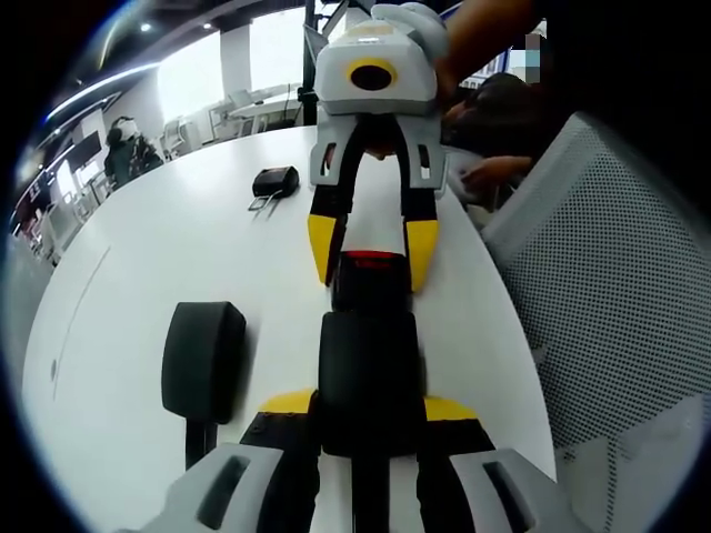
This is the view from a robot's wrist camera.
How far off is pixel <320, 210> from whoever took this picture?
~15.3 centimeters

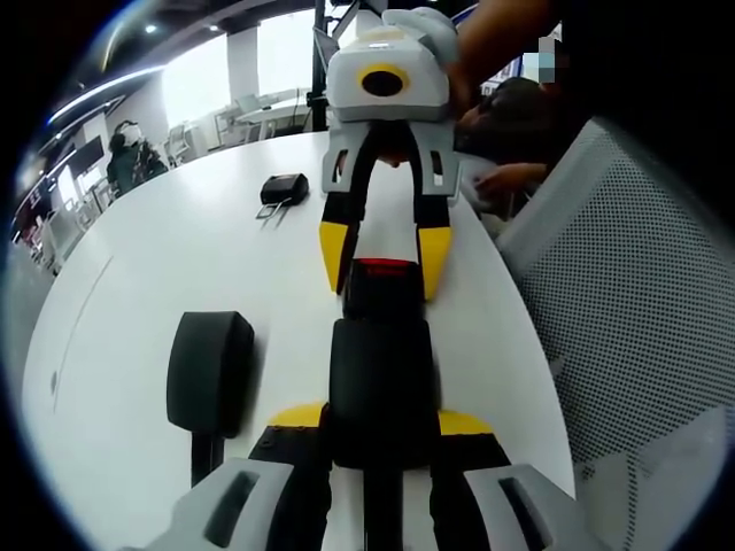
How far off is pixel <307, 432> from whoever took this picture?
~7.7 centimeters

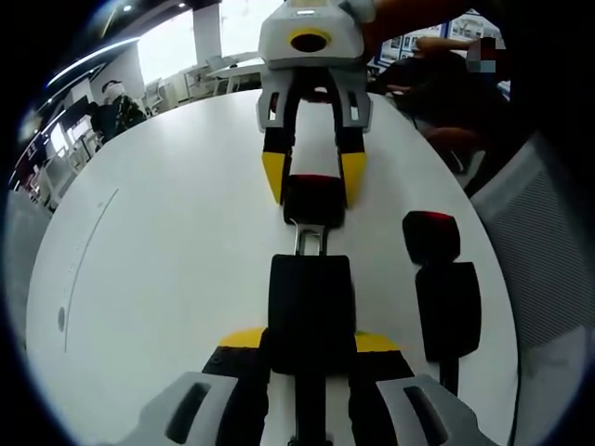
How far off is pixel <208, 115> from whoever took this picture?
~34.8 centimeters

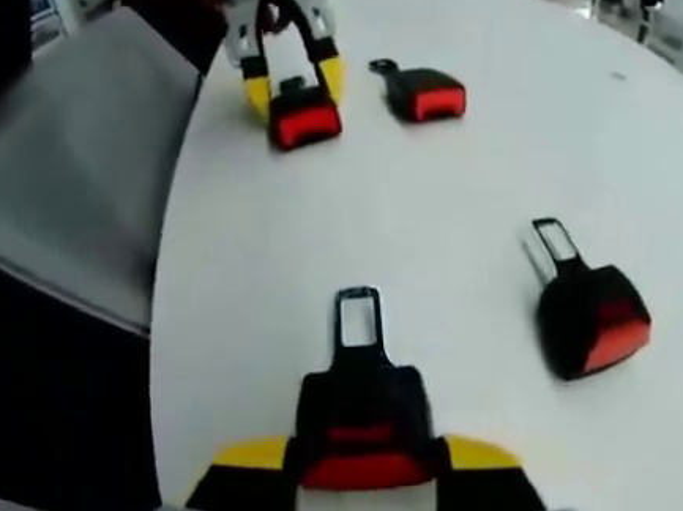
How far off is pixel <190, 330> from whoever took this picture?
~16.6 centimeters

